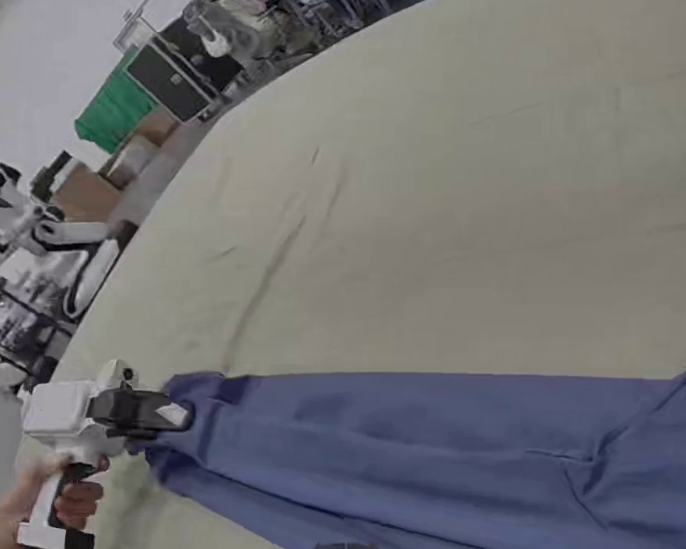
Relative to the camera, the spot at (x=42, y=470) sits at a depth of 39.2 centimeters.
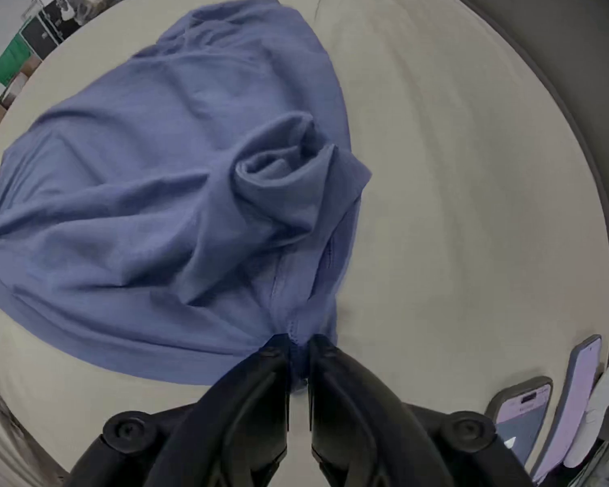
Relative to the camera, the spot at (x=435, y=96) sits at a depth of 15.8 centimeters.
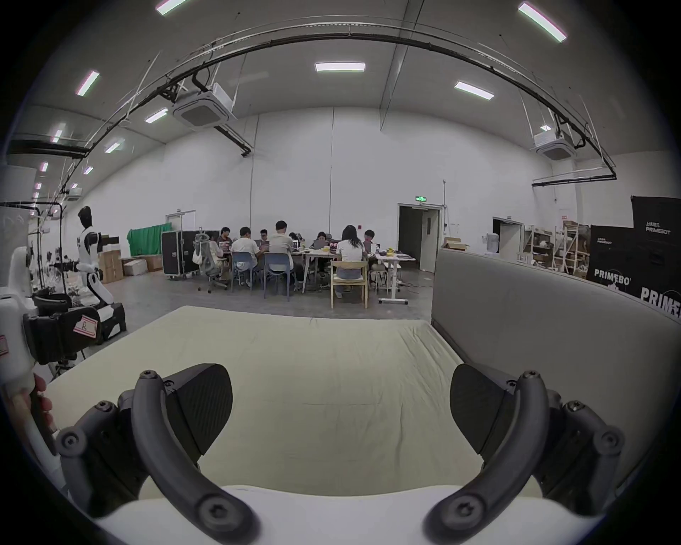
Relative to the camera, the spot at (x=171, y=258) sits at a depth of 404.1 centimeters.
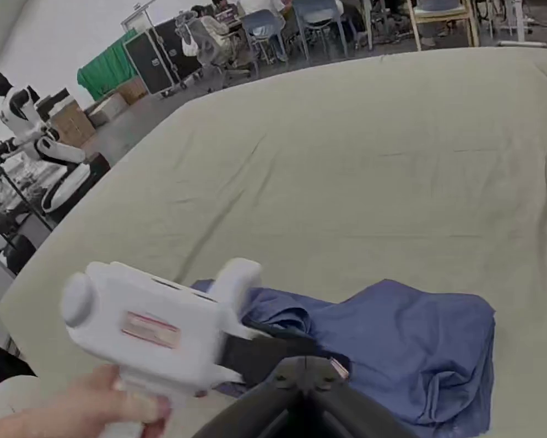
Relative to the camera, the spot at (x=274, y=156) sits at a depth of 76.8 centimeters.
